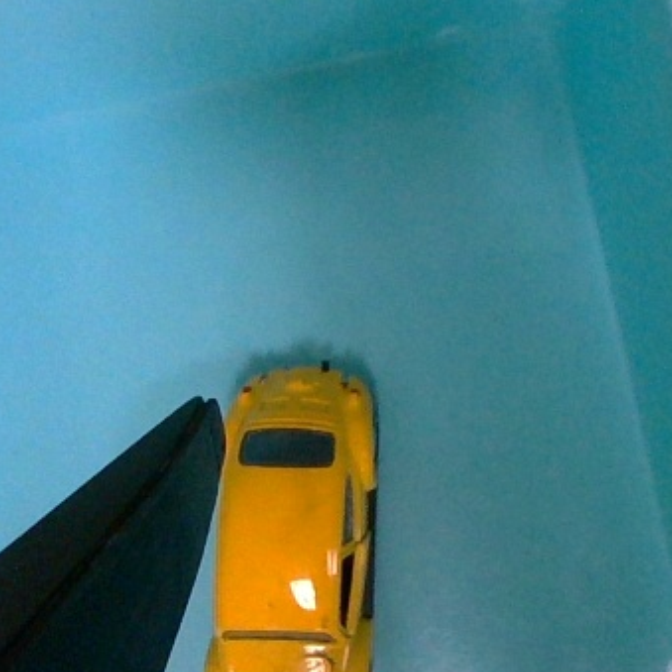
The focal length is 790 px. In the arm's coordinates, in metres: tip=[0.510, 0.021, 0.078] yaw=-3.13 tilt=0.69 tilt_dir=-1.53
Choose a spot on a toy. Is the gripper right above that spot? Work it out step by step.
Toy: at (292, 637)
Where the gripper would land: (487, 385)
Gap right in the picture ≈ -0.050 m
Gap up in the picture ≈ -0.064 m
Picture right, in the arm's axes = (cos(yaw), sin(yaw)) = (cos(-3.13), sin(-3.13)) = (-1.000, -0.012)
Picture up, in the arm's axes = (-sin(yaw), cos(yaw)) = (0.012, -1.000)
Move = gap right × picture right + gap up × picture up = -0.050 × (-1.000, -0.012) + (-0.064) × (0.012, -1.000) = (0.049, 0.065) m
New position = tip + move = (0.510, 0.021) + (0.049, 0.065) = (0.559, 0.086) m
Distance to move = √(0.049² + 0.065²) = 0.081 m
Lined up (within 0.02 m)? 0.081 ≥ 0.02, so no
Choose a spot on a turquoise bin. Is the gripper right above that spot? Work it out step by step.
Turquoise bin: at (367, 112)
Where the gripper would land: (487, 385)
Gap right in the picture ≈ -0.040 m
Gap up in the picture ≈ 0.086 m
Picture right, in the arm's axes = (cos(yaw), sin(yaw)) = (cos(-3.13), sin(-3.13)) = (-1.000, -0.012)
Picture up, in the arm's axes = (-sin(yaw), cos(yaw)) = (0.012, -1.000)
Move = gap right × picture right + gap up × picture up = -0.040 × (-1.000, -0.012) + 0.086 × (0.012, -1.000) = (0.041, -0.086) m
New position = tip + move = (0.510, 0.021) + (0.041, -0.086) = (0.551, -0.065) m
Distance to move = √(0.041² + (-0.086)²) = 0.095 m
Lined up (within 0.02 m)? 0.095 ≥ 0.02, so no
